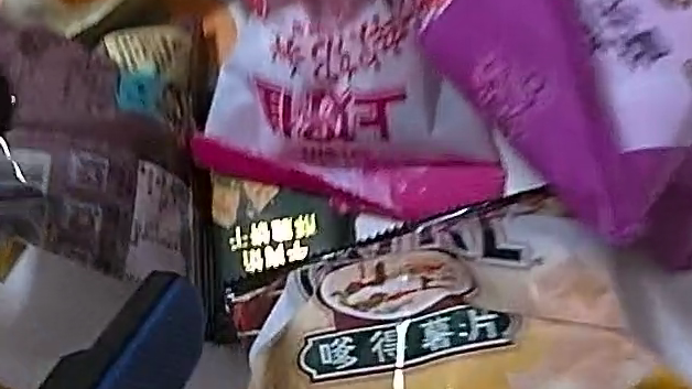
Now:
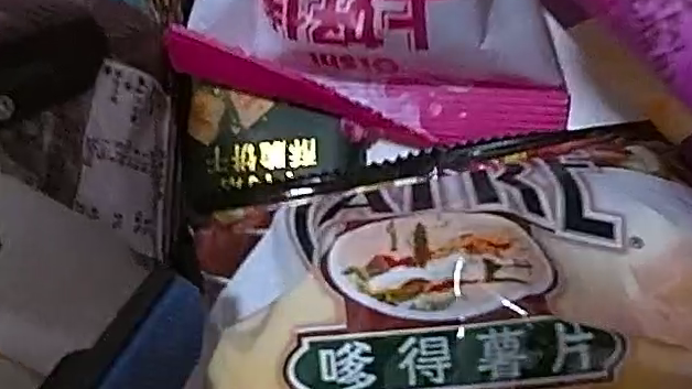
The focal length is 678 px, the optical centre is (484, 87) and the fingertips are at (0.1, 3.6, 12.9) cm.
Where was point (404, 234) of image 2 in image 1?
[369, 268]
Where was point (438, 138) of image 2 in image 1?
[404, 210]
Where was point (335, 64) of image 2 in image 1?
[322, 156]
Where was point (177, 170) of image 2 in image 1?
[203, 245]
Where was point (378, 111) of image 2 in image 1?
[358, 193]
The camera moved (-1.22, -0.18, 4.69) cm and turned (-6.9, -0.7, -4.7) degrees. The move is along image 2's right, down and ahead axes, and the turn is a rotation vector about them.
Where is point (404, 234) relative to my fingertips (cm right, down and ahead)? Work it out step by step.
In image 1: (369, 268)
Lens distortion: too large to triangulate
Depth by eye ≈ 11.2 cm
Right of the camera = (x - centre x) × depth / focal length = (404 - 484) × 11.2 / 678 = -1.3 cm
Down from the camera = (y - centre y) × depth / focal length = (234 - 87) × 11.2 / 678 = 2.4 cm
Offset = (right, down, depth) - fingertips = (-1.3, 2.4, 11.2) - (0.1, 3.6, 12.9) = (-1.4, -1.2, -1.7) cm
Between the fingers? maybe
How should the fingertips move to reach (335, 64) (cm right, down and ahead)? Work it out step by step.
In image 1: (322, 156)
Lens distortion: small
Without the rotation = (322, 156) rotated by (6.9, 0.7, 4.7) degrees = (330, 61)
Parallax in x = 330 - 335 = -5 px, too small to triangulate
Depth by eye ≈ 16.0 cm
Right of the camera = (x - centre x) × depth / focal length = (335 - 484) × 16.0 / 678 = -3.5 cm
Down from the camera = (y - centre y) × depth / focal length = (64 - 87) × 16.0 / 678 = -0.5 cm
Offset = (right, down, depth) - fingertips = (-3.5, -0.5, 16.0) - (0.1, 3.6, 12.9) = (-3.6, -4.1, 3.1) cm
Between the fingers? no
